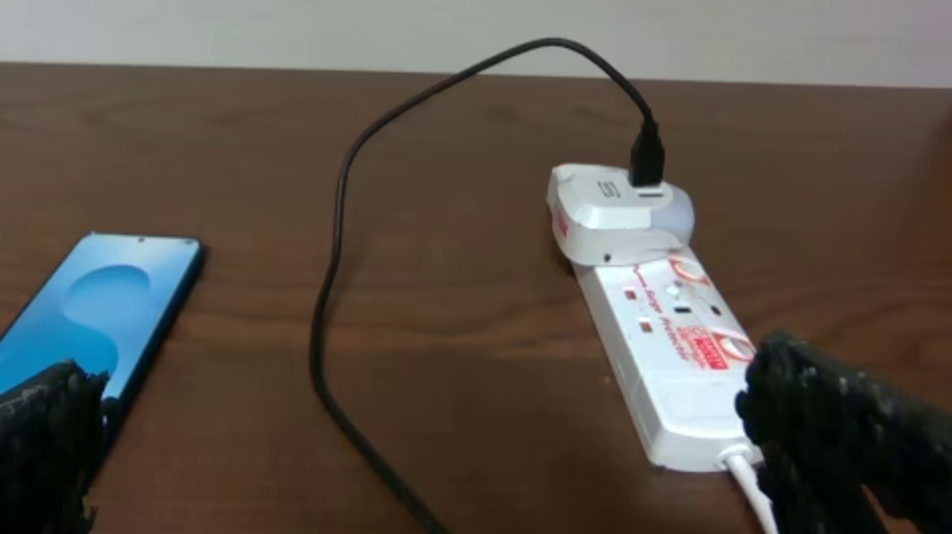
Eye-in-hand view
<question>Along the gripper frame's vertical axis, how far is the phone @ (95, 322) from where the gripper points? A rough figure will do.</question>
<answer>0.12m down</answer>
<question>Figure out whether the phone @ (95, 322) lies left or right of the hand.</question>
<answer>left</answer>
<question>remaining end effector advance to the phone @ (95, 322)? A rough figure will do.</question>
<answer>0.18m</answer>
